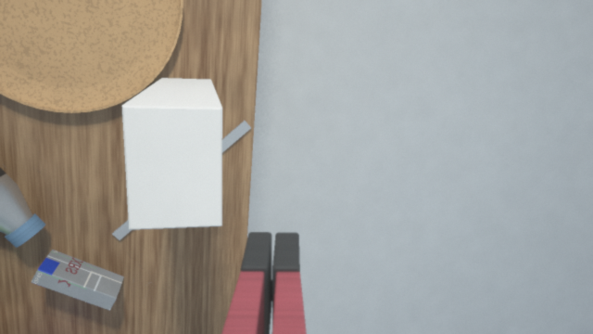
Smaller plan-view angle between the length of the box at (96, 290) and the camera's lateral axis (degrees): 31 degrees
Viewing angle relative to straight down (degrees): 19 degrees
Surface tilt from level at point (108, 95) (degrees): 23 degrees
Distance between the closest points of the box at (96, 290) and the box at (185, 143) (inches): 5.7 inches
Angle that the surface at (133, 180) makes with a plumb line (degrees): 90 degrees
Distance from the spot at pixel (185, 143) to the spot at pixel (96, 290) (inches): 10.5 inches
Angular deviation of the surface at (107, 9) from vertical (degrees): 90 degrees
